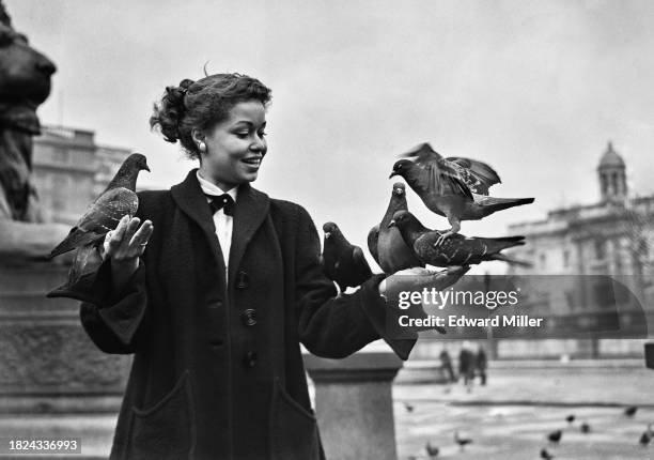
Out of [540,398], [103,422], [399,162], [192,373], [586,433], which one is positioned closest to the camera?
[399,162]

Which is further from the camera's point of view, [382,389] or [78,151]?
[78,151]

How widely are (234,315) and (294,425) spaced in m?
0.30

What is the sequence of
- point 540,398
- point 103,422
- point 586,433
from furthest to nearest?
point 540,398
point 586,433
point 103,422

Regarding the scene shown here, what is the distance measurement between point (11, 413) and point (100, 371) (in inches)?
18.3

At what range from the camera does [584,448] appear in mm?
6301

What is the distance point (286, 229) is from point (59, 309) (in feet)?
7.53

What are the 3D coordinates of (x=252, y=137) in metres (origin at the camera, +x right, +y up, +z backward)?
(-0.18, 0.22, -1.95)

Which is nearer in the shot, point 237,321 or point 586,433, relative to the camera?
point 237,321

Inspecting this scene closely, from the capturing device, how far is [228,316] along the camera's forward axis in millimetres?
1944

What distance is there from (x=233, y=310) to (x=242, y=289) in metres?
0.06

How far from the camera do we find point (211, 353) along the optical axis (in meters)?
1.92

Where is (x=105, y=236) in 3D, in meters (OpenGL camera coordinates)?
(-0.49, -0.02, -1.82)

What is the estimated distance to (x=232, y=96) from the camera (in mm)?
1943

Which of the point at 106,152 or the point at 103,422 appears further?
the point at 106,152

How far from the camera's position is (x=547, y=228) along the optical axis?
40.9m

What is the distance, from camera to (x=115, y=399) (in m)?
4.05

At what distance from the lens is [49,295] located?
181 cm

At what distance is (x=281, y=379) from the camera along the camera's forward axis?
1.98 metres

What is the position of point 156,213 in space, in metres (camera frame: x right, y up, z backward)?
(-0.43, 0.04, -2.05)

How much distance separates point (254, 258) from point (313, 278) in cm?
17

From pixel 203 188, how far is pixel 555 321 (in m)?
0.91

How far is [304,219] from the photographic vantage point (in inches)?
86.3
